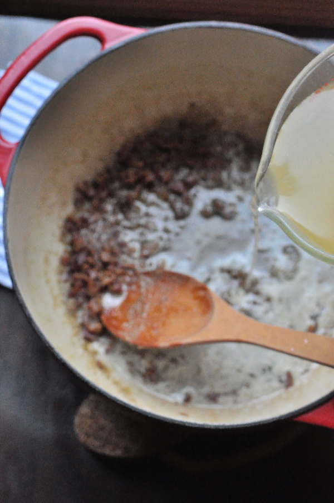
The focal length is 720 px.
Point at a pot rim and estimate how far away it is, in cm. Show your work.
Position in the image: (6, 232)
Endpoints: (142, 32), (148, 416)
Apparent size = √((148 - 142)² + (416 - 32)²) = 384 px
True size ≈ 25.8 cm
Distance from the camera = focal length · true size / apparent size = 720 · 25.8 / 384 = 48.4 cm
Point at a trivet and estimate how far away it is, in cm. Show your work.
Position in the image: (176, 439)
Endpoints: (74, 427), (288, 445)
Apparent size = √((288 - 74)² + (445 - 427)²) = 215 px
True size ≈ 15.3 cm
Distance from the camera = focal length · true size / apparent size = 720 · 15.3 / 215 = 51.2 cm
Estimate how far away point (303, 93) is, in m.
0.452
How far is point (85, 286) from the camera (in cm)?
54.4
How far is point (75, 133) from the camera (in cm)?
54.5
